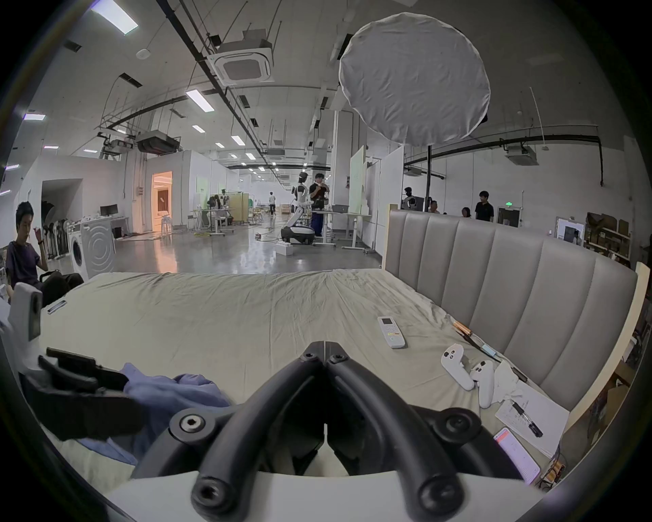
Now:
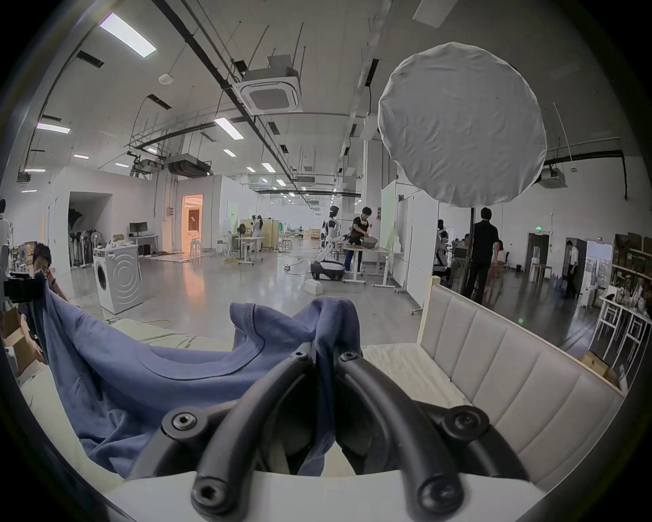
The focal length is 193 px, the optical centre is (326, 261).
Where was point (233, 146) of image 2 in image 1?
[202, 121]
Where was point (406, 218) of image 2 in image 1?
[374, 183]
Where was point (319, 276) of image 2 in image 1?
[289, 240]
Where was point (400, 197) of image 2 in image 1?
[369, 164]
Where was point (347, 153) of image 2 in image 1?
[317, 126]
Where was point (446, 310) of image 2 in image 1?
[402, 228]
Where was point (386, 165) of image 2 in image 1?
[356, 136]
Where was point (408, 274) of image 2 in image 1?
[376, 235]
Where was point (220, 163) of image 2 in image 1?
[189, 140]
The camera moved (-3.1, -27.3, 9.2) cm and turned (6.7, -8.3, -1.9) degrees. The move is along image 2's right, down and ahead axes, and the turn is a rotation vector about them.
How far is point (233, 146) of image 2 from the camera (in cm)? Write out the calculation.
Same point in image 1: (202, 121)
Lens distortion: too large to triangulate
Depth ≈ 596.8 cm
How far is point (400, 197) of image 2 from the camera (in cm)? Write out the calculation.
Same point in image 1: (369, 164)
Lens distortion: too large to triangulate
Depth ≈ 385.6 cm
